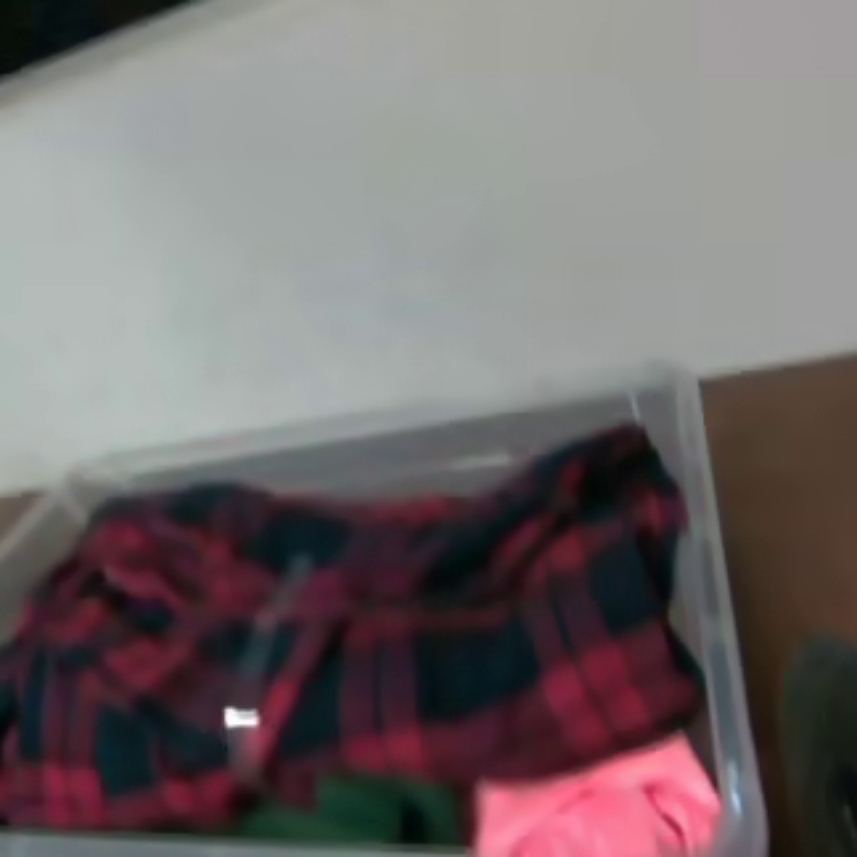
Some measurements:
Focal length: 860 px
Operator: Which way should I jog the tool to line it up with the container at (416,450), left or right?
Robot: right
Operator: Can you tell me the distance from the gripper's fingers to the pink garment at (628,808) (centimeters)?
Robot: 23.1
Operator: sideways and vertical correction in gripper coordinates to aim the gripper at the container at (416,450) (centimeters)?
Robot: right 3.4; down 17.0
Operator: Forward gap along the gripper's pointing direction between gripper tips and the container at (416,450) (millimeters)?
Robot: 356
